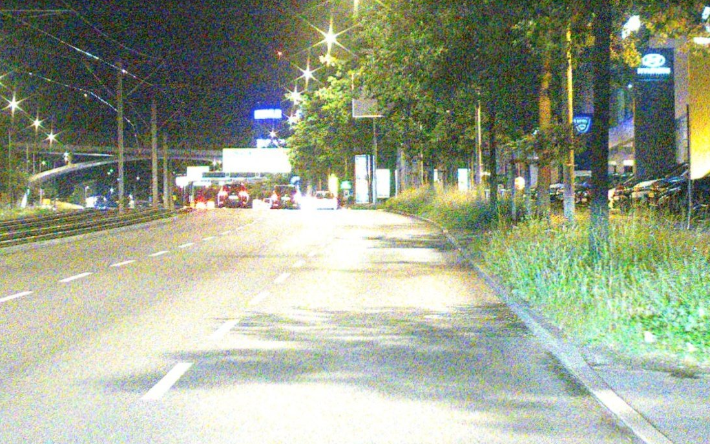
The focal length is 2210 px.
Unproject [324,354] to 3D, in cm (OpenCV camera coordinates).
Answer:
(-27, 120, 2010)

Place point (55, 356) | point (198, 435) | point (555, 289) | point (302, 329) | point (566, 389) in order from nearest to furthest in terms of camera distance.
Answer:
1. point (198, 435)
2. point (566, 389)
3. point (55, 356)
4. point (302, 329)
5. point (555, 289)

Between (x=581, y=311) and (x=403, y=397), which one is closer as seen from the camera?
(x=403, y=397)

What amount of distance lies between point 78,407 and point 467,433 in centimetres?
290

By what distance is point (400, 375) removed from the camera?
708 inches

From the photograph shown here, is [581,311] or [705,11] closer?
[581,311]

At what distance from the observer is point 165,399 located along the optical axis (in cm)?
1586

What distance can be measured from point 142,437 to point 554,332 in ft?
31.0

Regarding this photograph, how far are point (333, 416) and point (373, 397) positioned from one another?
1.20m

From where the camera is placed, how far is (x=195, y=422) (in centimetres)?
1440

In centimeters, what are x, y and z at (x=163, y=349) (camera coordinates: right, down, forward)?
(-180, 118, 2070)

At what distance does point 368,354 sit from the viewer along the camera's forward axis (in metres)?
20.2

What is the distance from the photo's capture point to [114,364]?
19.0 metres

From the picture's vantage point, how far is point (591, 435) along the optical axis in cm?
1406

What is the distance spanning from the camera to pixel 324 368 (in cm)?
1861

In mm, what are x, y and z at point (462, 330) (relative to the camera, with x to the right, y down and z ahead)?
(1144, 1144, 23518)

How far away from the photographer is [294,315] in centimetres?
2587

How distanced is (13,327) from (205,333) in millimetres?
2124

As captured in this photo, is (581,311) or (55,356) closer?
(55,356)

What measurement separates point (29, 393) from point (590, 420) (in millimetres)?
4123

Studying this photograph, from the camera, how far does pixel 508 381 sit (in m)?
17.9

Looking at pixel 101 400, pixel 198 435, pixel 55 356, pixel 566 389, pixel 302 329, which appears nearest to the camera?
pixel 198 435

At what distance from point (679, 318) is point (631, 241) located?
42.4ft
